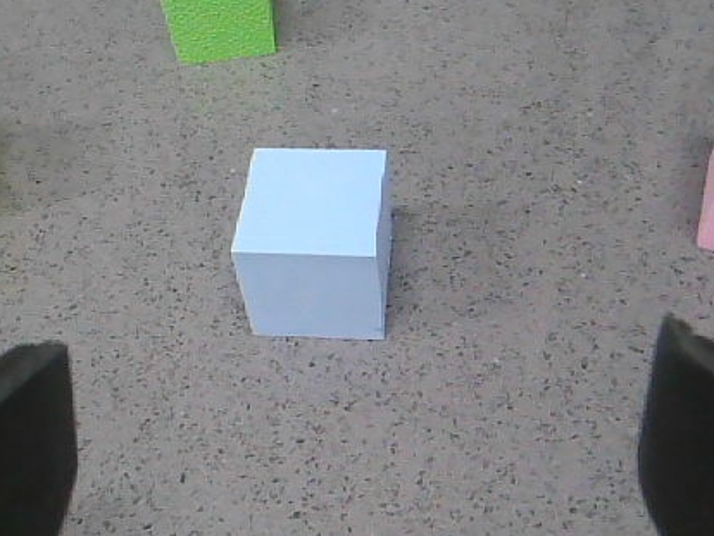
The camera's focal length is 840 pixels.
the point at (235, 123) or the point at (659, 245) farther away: The point at (235, 123)
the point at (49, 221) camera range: 439 millimetres
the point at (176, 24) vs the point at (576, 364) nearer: The point at (576, 364)
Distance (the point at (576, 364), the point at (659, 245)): 80 millimetres
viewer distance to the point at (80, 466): 353 millimetres
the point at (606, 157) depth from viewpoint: 439 millimetres
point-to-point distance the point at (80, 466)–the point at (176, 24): 263 millimetres
